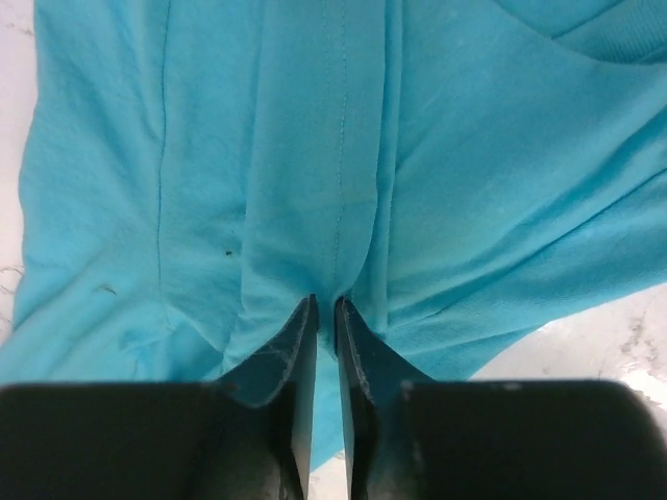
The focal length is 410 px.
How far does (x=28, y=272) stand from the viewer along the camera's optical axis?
0.22 m

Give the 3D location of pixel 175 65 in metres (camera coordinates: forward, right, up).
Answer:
(0.147, -0.057, 0.068)

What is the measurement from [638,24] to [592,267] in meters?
0.07

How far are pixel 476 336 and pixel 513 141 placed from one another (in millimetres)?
75

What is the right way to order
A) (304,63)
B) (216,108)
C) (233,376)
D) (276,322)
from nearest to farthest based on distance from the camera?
(233,376) < (304,63) < (216,108) < (276,322)

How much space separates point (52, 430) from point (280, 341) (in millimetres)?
71

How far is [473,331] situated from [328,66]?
10.7cm

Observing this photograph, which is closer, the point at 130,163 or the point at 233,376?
the point at 233,376

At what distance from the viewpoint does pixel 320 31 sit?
125 mm

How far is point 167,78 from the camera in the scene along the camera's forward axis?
0.491ft

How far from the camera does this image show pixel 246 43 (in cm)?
13.7

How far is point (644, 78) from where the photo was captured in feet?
0.35

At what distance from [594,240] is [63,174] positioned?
0.705ft

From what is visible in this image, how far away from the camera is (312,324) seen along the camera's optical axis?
0.12m

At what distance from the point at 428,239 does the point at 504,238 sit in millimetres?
25

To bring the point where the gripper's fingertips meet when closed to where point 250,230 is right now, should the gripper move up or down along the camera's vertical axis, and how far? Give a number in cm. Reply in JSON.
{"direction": "up", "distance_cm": 2.9}

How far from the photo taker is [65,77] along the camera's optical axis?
0.16 m

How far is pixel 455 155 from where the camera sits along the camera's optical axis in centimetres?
13.2

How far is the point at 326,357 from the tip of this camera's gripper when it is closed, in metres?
0.04

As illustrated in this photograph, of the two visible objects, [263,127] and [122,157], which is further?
[122,157]

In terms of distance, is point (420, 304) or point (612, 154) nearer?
point (612, 154)

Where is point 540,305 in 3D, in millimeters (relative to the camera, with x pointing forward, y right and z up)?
(138, 71, -19)

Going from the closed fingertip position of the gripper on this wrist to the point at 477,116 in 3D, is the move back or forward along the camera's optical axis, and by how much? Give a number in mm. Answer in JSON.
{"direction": "back", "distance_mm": 22}

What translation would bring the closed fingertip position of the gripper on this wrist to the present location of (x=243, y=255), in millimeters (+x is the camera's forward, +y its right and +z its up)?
(14, -33, 19)

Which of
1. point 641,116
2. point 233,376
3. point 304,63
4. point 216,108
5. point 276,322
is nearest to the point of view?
point 233,376

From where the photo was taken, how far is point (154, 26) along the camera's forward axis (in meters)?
0.14

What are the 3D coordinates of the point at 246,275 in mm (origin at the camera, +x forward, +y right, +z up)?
(165, -34, -10)
